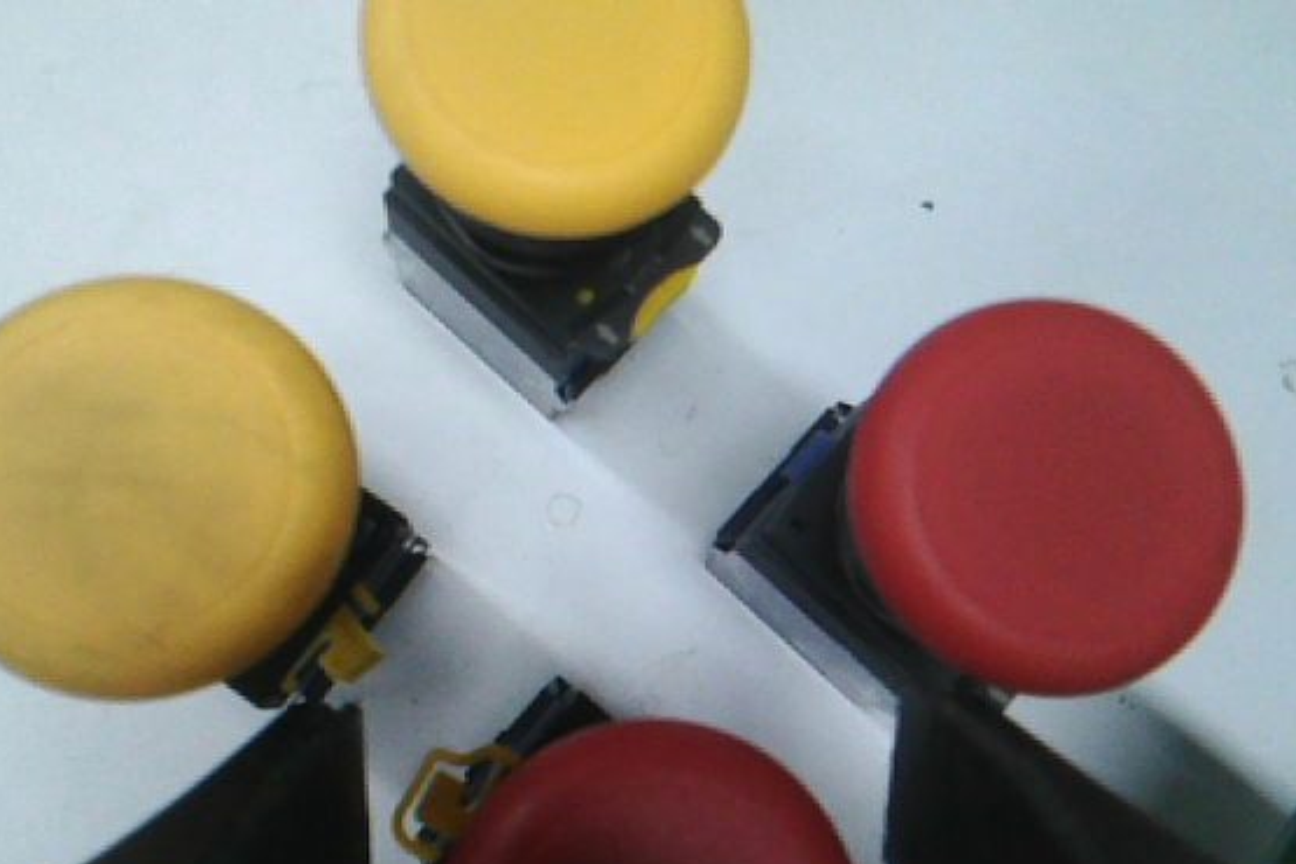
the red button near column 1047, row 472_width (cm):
4
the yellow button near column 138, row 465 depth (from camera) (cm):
10
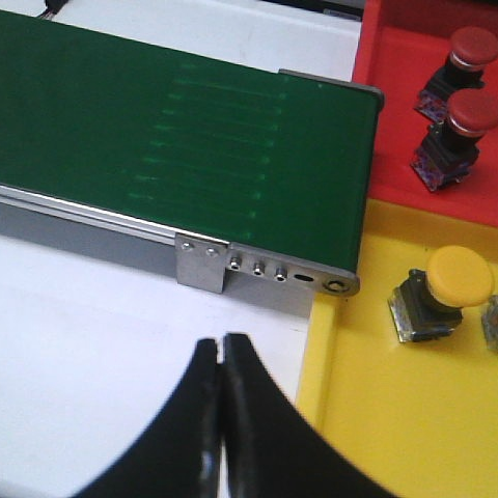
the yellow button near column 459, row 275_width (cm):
4
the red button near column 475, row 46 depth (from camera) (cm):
39
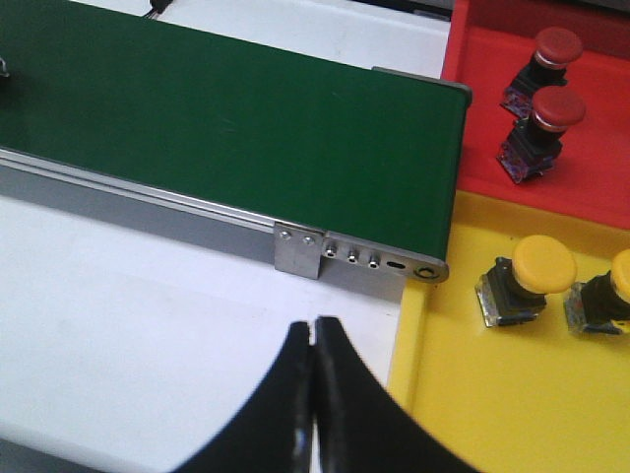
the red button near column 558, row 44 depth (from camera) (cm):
38
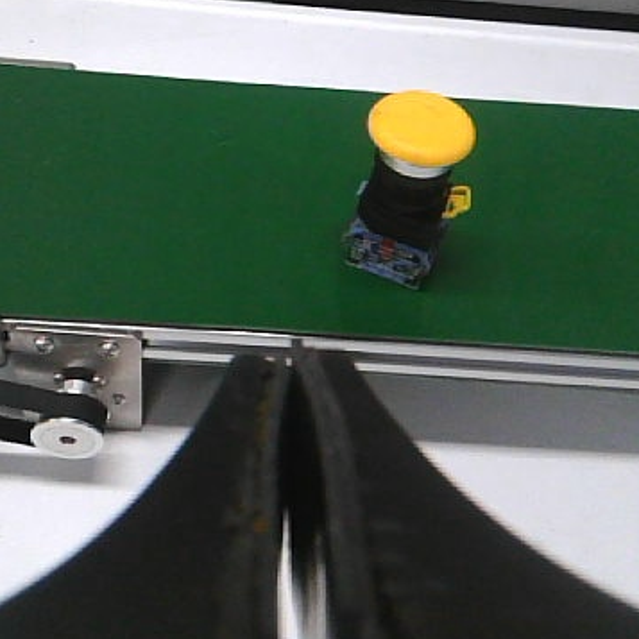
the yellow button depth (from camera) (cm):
31
